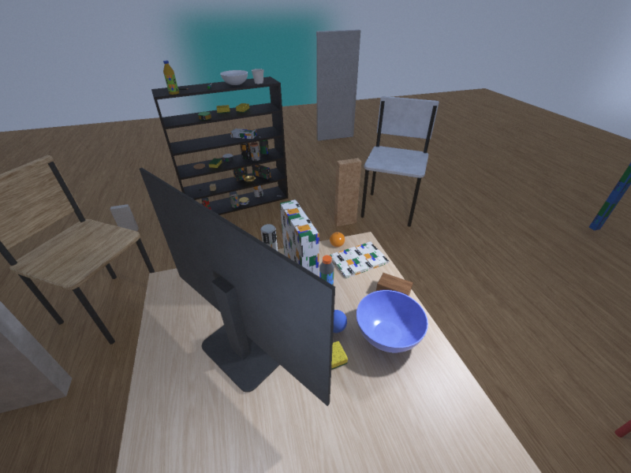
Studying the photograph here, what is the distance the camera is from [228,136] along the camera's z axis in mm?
2495

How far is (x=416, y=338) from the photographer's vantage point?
0.901 meters

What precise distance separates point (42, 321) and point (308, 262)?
6.032 ft

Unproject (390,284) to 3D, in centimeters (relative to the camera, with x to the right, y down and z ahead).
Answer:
(24.6, 15.6, 104.0)

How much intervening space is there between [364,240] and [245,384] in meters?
0.709

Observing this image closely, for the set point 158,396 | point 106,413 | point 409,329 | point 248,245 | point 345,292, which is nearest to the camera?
point 248,245

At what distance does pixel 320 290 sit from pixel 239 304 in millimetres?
344

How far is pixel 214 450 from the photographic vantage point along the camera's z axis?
0.713 m

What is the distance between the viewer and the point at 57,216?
1686 millimetres

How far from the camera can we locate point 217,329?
0.966 m

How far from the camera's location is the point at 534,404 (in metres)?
1.458

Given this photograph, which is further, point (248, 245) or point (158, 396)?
point (158, 396)

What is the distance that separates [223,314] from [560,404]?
160.5 cm

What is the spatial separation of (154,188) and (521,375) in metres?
1.797

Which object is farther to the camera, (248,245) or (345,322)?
(345,322)

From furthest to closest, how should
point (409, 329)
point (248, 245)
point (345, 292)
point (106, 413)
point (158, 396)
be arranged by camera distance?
point (106, 413), point (345, 292), point (409, 329), point (158, 396), point (248, 245)

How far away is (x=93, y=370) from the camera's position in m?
1.596

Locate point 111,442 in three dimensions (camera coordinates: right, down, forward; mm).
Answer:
(-859, 869, 1344)

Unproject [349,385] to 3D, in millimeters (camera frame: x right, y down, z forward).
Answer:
(89, 387, 827)

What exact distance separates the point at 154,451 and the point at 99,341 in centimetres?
130.0

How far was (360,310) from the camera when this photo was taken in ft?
3.119

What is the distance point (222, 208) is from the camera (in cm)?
272.8

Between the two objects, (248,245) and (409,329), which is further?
(409,329)
